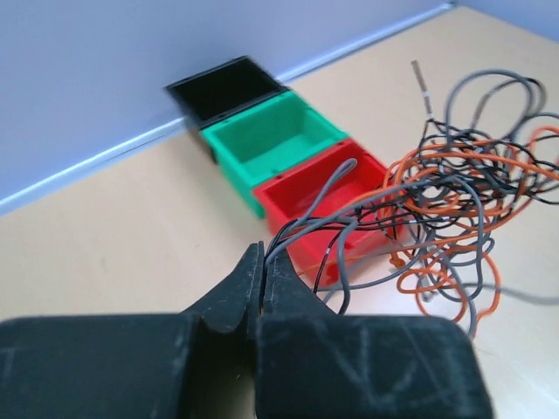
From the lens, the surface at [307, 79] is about 623 millimeters away.
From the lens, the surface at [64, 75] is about 429 millimeters away.
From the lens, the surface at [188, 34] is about 486 millimeters away.
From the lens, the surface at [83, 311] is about 381 millimeters away.
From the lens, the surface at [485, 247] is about 403 millimeters away.
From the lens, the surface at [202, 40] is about 504 millimeters away.
